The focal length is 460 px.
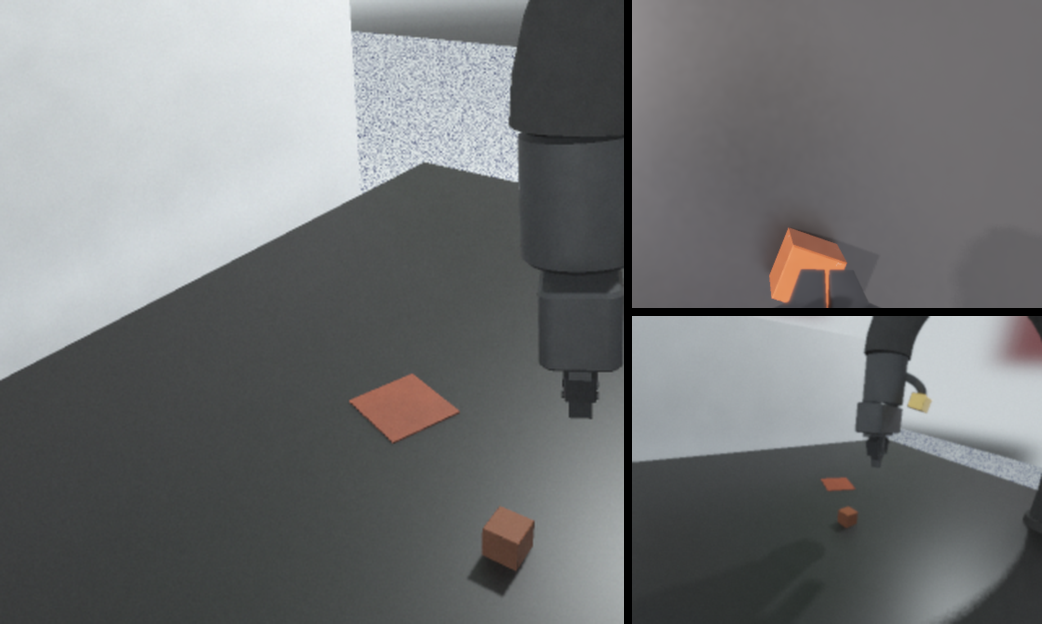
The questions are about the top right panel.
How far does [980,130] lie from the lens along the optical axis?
0.794 feet

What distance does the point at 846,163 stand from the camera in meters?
0.23

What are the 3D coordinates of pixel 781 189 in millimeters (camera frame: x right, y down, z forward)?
(-28, 18, 227)

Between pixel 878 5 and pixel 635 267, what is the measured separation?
17.4 centimetres

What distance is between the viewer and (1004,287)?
0.848 feet

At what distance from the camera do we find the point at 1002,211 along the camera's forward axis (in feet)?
0.82

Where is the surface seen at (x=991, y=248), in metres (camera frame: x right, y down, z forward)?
(0.084, 0.052, 0.254)

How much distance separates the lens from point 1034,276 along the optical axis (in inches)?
10.28

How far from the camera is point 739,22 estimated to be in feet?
0.69

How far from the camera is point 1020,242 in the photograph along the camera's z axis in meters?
0.26

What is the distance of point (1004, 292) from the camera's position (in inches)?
10.20

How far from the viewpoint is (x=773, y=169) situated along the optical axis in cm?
22.5

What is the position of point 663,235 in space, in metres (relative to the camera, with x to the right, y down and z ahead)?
(-0.084, 0.040, 0.220)
